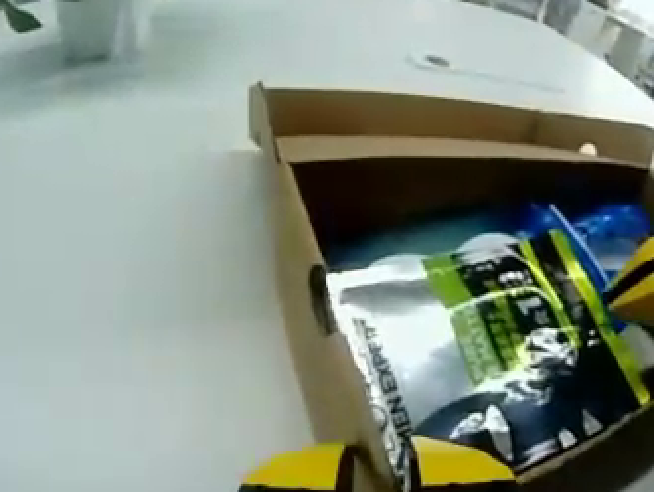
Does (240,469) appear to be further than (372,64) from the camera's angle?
No

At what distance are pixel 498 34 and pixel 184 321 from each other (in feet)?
2.968

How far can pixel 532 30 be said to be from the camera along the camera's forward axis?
955 mm

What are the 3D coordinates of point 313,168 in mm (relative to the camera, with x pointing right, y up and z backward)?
(-7, 36, -194)

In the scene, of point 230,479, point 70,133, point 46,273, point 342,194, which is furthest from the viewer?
point 70,133

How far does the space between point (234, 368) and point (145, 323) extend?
0.199 ft

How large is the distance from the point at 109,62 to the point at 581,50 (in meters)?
1.171

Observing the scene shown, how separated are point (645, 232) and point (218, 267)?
0.306 metres

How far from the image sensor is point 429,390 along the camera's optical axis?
0.172 meters

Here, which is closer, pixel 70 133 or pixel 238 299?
pixel 238 299

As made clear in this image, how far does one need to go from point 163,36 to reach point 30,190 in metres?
0.361

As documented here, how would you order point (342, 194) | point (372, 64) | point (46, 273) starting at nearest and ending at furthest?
point (342, 194), point (46, 273), point (372, 64)

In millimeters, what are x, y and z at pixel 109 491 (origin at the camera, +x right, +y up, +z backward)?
(-109, -114, -155)

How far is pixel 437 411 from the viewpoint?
0.166 metres

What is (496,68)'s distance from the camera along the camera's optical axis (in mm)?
609

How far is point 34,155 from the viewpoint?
1.044ft

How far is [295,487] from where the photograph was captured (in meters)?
0.080

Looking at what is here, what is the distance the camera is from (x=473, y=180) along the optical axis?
22.6 cm

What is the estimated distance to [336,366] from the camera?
0.446 feet

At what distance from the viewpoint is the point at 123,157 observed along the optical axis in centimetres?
32.6

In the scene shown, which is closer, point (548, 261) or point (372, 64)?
point (548, 261)

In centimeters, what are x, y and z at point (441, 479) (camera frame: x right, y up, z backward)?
(2.4, -5.2, -7.9)

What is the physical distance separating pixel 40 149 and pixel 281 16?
1.550 ft
